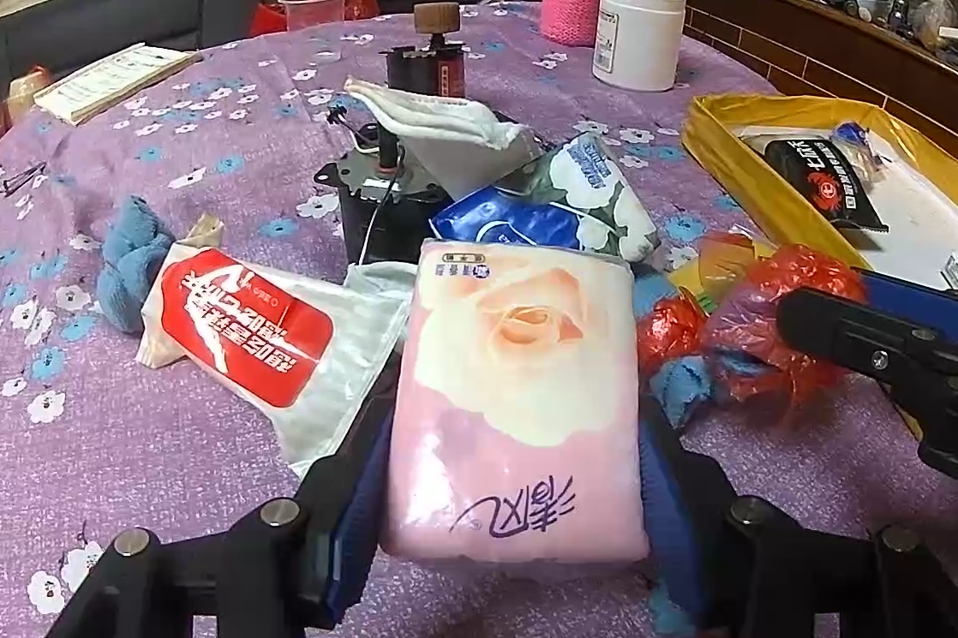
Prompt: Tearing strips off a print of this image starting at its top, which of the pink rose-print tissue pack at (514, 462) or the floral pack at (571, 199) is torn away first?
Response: The floral pack.

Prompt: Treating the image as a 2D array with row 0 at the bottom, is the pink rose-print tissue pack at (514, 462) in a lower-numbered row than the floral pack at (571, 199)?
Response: Yes.

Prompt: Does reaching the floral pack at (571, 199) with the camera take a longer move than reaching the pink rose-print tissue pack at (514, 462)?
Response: Yes.

